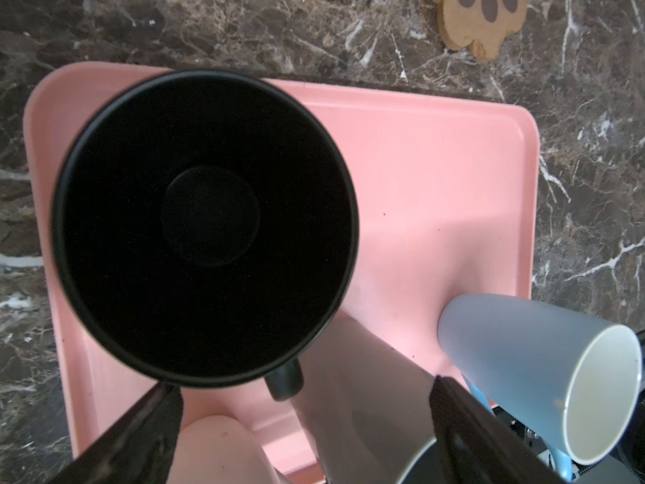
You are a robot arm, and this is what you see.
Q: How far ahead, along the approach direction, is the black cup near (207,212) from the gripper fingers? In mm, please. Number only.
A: 96
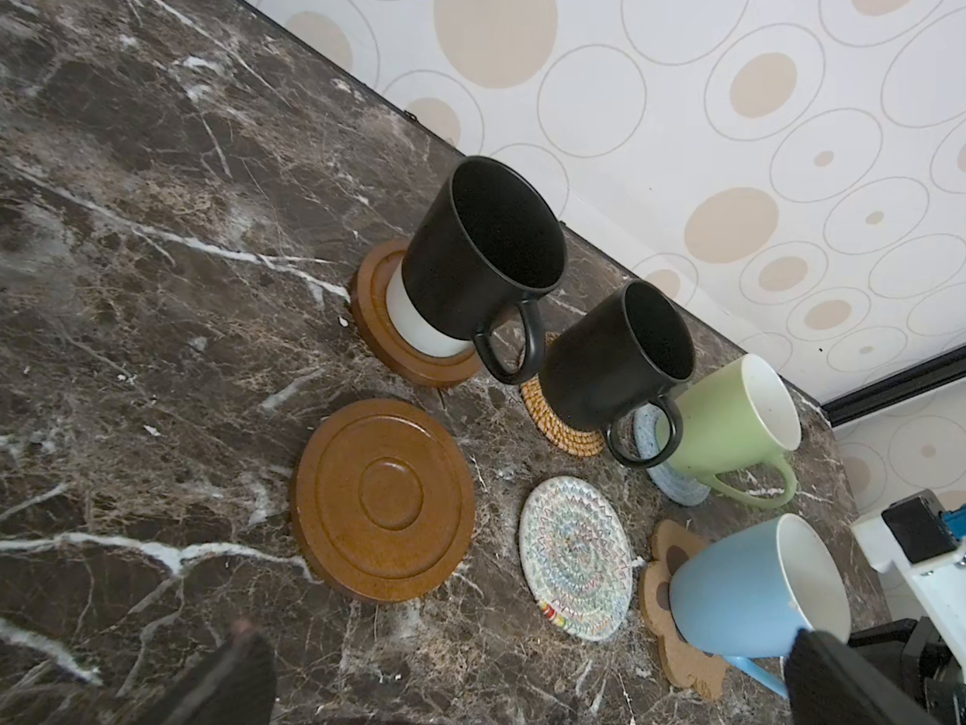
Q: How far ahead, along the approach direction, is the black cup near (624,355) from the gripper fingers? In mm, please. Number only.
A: 268
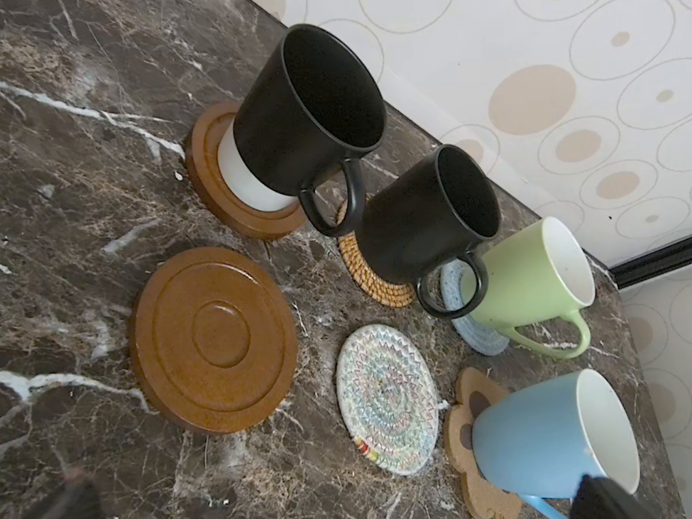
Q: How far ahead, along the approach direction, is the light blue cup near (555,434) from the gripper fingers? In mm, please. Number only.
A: 185
